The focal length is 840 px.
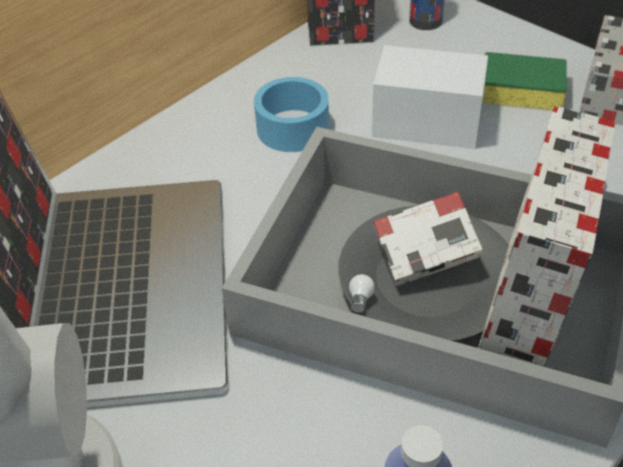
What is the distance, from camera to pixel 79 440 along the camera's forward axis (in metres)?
0.65

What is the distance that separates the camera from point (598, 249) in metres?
0.93

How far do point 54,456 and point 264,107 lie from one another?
0.58 metres

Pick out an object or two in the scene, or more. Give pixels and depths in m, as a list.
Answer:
- laptop [94, 261]: 0.926 m
- box [616, 69]: 1.045 m
- bulb [361, 292]: 0.852 m

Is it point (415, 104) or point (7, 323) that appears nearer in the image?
point (7, 323)

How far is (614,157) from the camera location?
1038 millimetres

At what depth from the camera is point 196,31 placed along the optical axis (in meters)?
1.10

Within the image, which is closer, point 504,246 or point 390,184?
point 504,246

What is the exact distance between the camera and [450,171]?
3.064 feet

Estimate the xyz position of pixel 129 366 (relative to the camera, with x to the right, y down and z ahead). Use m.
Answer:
(-0.180, 0.131, 0.829)

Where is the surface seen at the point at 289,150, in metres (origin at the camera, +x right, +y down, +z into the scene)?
(-0.028, -0.105, 1.061)

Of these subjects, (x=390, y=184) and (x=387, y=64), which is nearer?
(x=390, y=184)

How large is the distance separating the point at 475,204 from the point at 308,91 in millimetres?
279

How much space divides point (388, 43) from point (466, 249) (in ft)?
1.52

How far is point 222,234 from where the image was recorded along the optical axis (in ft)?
3.12

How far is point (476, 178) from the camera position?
0.93 meters

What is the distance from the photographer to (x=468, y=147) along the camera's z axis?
105.8 centimetres

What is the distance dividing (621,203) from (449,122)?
0.805 ft
